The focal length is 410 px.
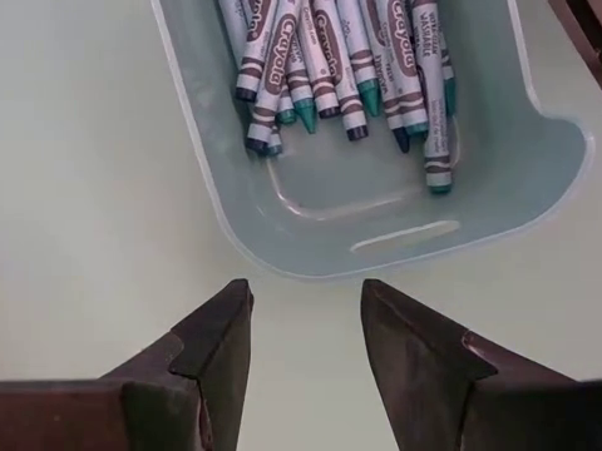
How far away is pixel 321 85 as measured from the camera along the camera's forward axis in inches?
6.18

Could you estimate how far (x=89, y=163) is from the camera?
0.564 feet

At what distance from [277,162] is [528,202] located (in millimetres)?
90

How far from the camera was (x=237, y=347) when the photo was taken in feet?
0.27

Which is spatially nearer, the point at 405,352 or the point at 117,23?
the point at 405,352

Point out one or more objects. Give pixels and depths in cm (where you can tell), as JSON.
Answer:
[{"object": "clear tray", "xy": [516, 188]}, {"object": "blue-grey crayons", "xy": [340, 63], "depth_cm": 15.6}]

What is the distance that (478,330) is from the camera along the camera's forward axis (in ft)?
0.58

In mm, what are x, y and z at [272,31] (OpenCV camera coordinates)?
(-11, -71, 149)

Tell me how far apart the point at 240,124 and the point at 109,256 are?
84 mm

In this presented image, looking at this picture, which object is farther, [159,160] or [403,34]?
[159,160]

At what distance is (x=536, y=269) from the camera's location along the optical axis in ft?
0.57

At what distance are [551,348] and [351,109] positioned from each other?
130 mm

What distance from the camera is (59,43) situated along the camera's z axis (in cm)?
16.7

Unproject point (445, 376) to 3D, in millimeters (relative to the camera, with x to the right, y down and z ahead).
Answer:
(23, 24, 66)

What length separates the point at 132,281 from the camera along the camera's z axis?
17.6cm

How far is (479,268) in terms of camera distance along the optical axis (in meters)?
0.17

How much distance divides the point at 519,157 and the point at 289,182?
0.08 metres

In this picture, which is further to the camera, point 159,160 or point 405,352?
point 159,160
